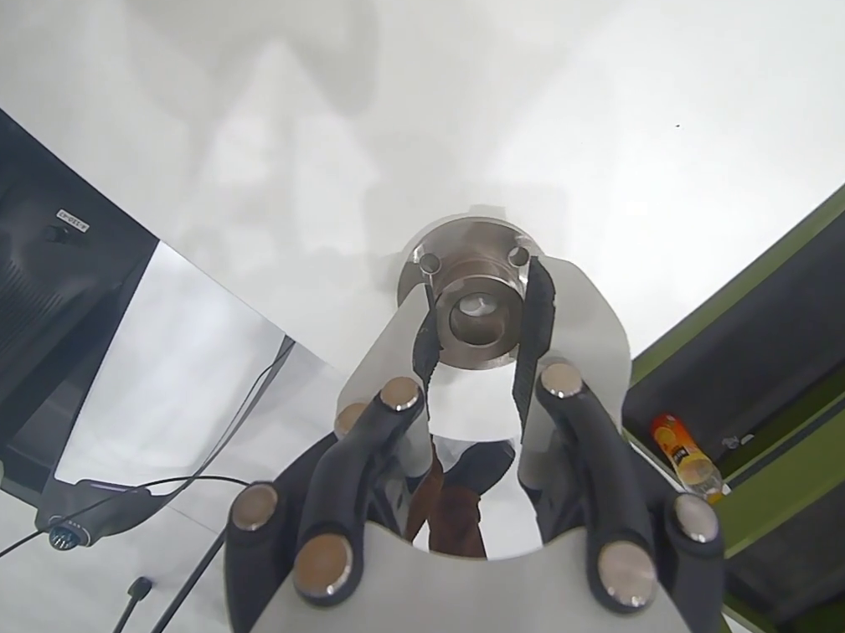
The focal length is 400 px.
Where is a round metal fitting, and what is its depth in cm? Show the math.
Pixel: (476, 261)
Edge pixels: (446, 363), (481, 216)
Size in the image = √((481 − 446)² + (363 − 216)²) = 151 px
True size ≈ 4.9 cm
Depth = focal length × true size / size in the image = 400 × 4.9 / 151 = 13.0 cm
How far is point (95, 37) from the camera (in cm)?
11.5
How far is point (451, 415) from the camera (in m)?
0.168
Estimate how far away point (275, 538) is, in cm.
6.7
